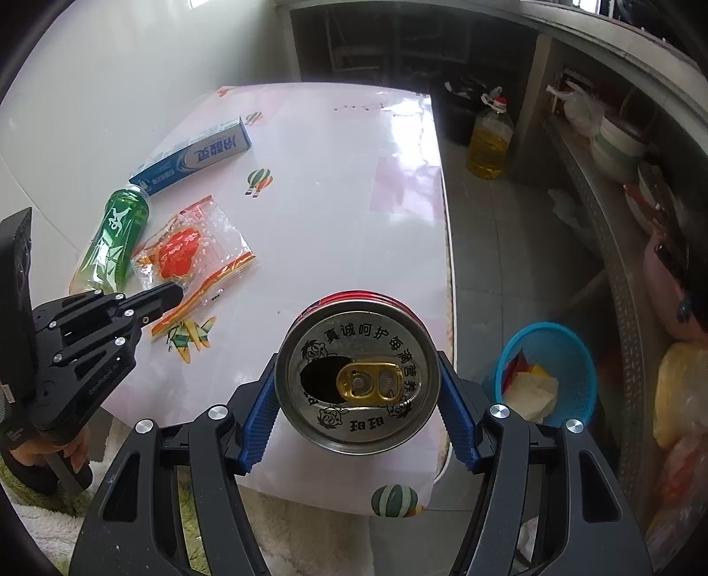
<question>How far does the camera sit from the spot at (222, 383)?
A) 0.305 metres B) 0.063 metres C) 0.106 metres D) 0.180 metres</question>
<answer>D</answer>
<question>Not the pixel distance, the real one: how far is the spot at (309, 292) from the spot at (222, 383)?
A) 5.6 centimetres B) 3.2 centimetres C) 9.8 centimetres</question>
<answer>C</answer>
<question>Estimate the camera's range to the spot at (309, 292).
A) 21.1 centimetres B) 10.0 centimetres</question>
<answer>A</answer>
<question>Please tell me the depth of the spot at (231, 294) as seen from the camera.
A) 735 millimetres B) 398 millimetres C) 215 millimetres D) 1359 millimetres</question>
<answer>C</answer>
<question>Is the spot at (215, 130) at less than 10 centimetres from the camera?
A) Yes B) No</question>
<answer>B</answer>
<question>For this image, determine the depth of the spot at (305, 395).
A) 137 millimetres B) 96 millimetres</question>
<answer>B</answer>
